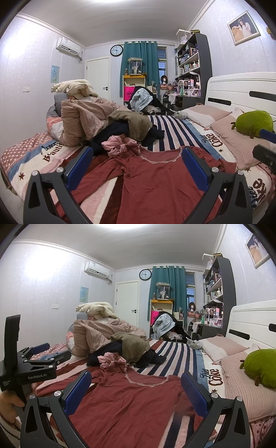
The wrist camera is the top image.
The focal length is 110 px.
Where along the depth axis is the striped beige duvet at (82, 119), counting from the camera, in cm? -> 51.2 centimeters
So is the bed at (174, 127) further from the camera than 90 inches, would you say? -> no
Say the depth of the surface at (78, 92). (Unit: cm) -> 95.1 centimeters
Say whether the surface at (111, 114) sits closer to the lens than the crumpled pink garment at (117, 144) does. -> no
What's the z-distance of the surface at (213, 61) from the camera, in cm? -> 125.5 centimeters
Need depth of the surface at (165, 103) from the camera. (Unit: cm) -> 279.8 centimeters
